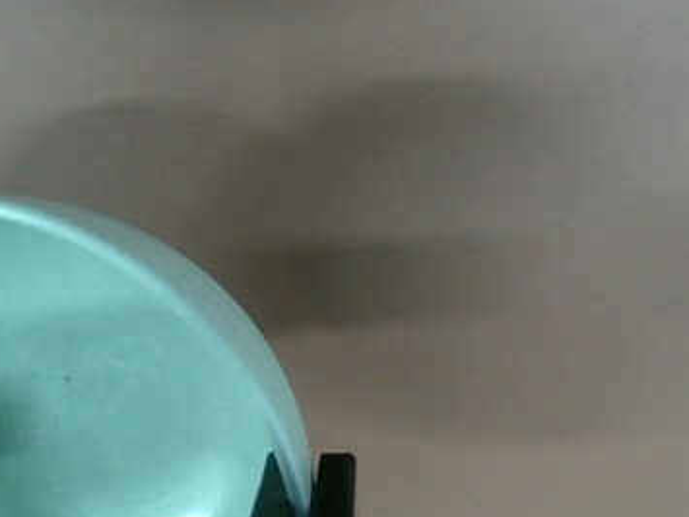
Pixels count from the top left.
Can you estimate how far point (321, 292) is from point (55, 6), in m? Roughly is fine.
0.12
Depth difference? point (486, 440) vs. point (156, 414). Give it in m. Roughly is fine.
0.08
From where the camera sits, does point (426, 432) lie nearer than point (179, 414)? Yes or no?
No.
Depth reading at point (321, 292), in m? Roughly is fine.
0.25
